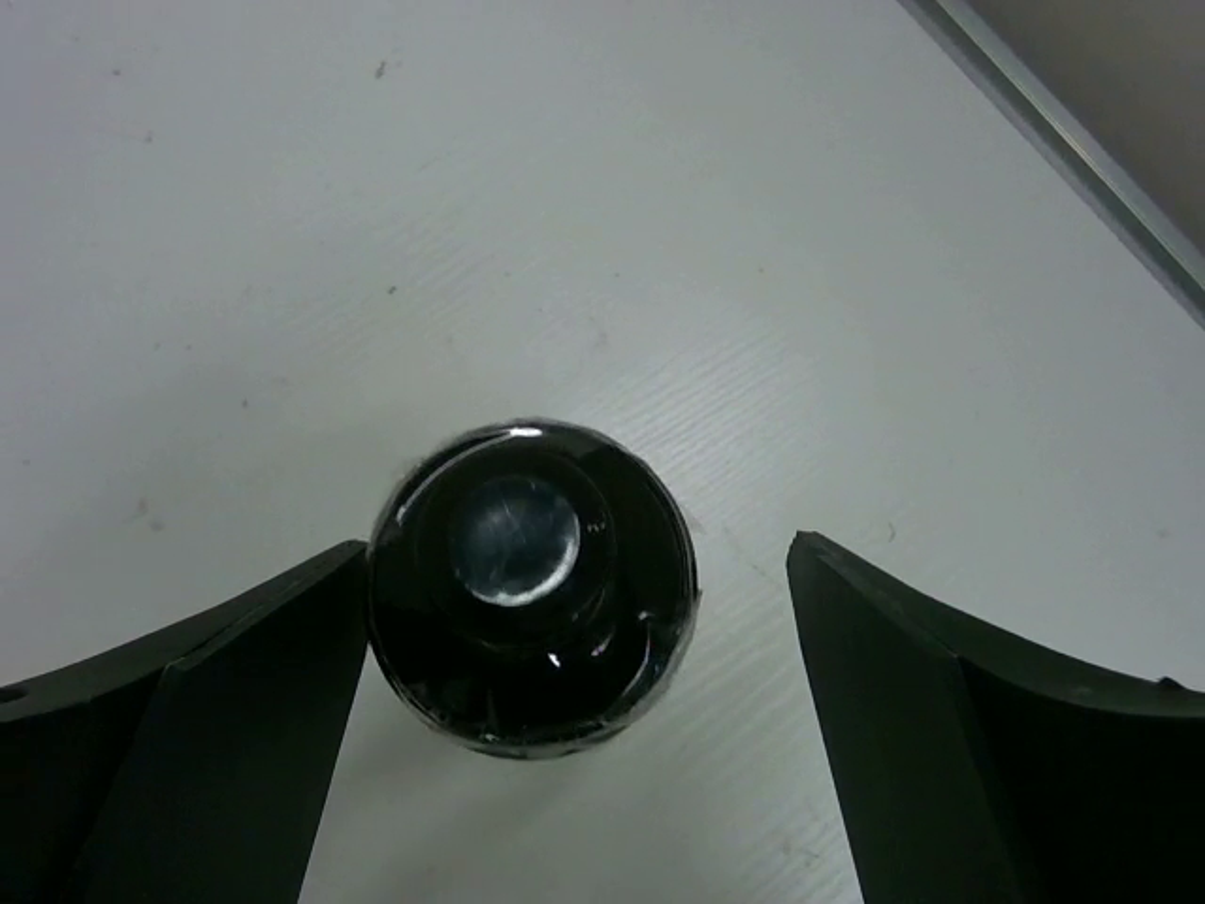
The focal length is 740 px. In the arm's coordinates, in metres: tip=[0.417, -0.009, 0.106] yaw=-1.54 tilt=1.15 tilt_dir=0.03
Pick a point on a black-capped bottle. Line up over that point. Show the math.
Black-capped bottle: at (531, 588)
Spot straight below the gripper: (581, 554)
Offset right in the image ~ -0.004 m
Offset up in the image ~ -0.013 m
Image right, in the arm's axes = (cos(yaw), sin(yaw)) = (cos(-1.54), sin(-1.54)) = (0.031, -1.000)
Image up, in the arm's axes = (-sin(yaw), cos(yaw)) = (1.000, 0.031)
Move = offset right * image right + offset up * image up = -0.004 * (0.031, -1.000) + (-0.013) * (1.000, 0.031) = (-0.013, 0.004) m
New position = tip + move = (0.417, -0.009) + (-0.013, 0.004) = (0.404, -0.005) m
Distance to move = sqrt((-0.013)**2 + 0.004**2) = 0.014 m
Lined up before the move (within 0.02 m)? 0.014 < 0.02, so yes
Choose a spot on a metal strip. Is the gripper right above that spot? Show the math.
Metal strip: at (1074, 142)
Spot straight below the gripper: (581, 554)
Offset right in the image ~ 0.189 m
Offset up in the image ~ 0.173 m
Image right, in the arm's axes = (cos(yaw), sin(yaw)) = (cos(-1.54), sin(-1.54)) = (0.031, -1.000)
Image up, in the arm's axes = (-sin(yaw), cos(yaw)) = (1.000, 0.031)
Move = offset right * image right + offset up * image up = 0.189 * (0.031, -1.000) + 0.173 * (1.000, 0.031) = (0.179, -0.184) m
New position = tip + move = (0.417, -0.009) + (0.179, -0.184) = (0.596, -0.193) m
Distance to move = sqrt(0.179**2 + (-0.184)**2) = 0.257 m
Lined up (within 0.02 m)? 0.257 >= 0.02, so no
